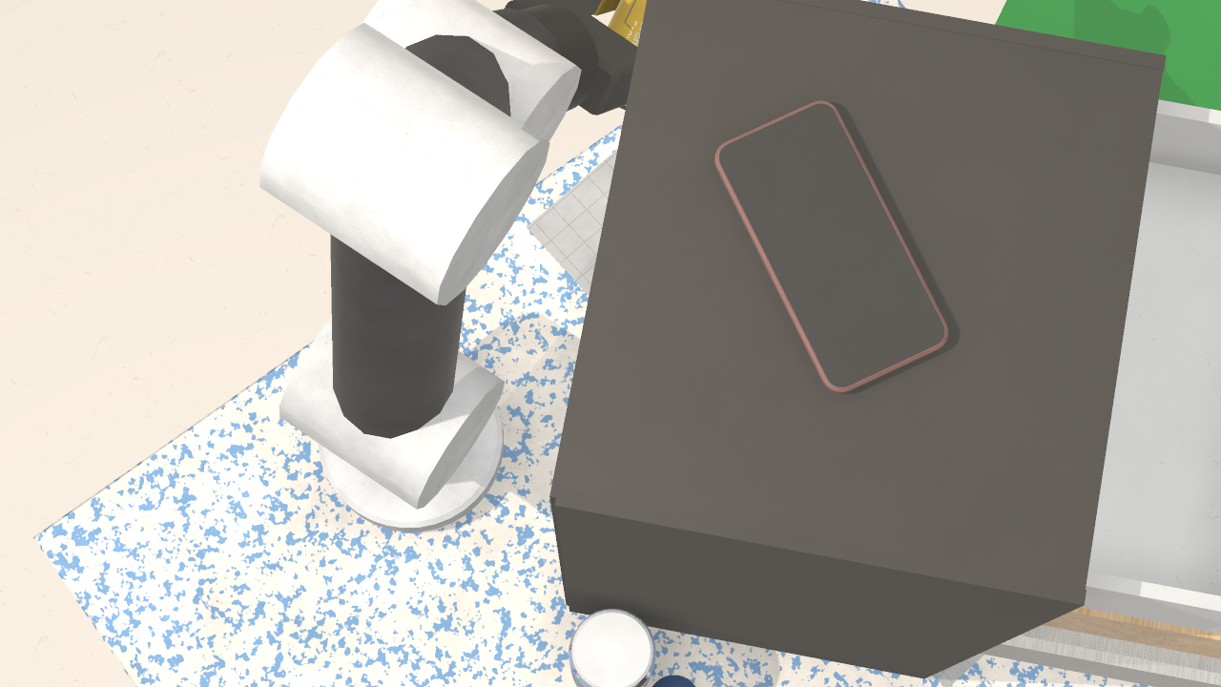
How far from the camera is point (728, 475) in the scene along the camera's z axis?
124.2 centimetres

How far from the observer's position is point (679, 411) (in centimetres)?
124.8

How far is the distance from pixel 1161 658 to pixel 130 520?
0.791 m

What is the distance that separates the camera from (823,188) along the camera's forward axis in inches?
49.78

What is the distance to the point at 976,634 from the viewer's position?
4.779 feet

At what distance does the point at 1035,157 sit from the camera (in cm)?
127.7

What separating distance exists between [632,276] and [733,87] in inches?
4.65

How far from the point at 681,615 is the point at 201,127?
1.314 m

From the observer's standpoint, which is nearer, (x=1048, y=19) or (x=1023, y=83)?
(x=1023, y=83)

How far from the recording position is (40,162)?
2807 millimetres

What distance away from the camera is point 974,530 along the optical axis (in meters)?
1.236

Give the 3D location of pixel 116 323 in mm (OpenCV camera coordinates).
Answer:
(-575, -23, 2768)

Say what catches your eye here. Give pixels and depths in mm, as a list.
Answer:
- phone (831, 247): 1258 mm

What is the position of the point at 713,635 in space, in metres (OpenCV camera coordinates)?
(0.078, 0.224, 1.816)

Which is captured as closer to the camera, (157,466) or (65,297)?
(157,466)

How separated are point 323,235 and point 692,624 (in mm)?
1158

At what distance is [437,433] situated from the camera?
1.623 metres
